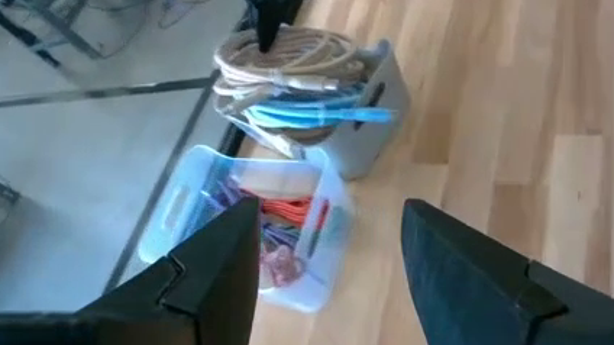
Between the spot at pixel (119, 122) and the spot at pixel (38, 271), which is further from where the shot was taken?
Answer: the spot at pixel (119, 122)
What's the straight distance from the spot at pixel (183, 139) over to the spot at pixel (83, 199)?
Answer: about 0.66 m
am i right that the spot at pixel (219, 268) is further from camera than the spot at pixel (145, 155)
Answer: no
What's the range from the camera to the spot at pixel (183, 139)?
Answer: about 2.23 m
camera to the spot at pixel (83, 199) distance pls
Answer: about 2.39 m
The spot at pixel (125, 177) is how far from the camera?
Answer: about 2.31 m
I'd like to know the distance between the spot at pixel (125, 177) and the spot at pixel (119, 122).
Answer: about 0.49 m
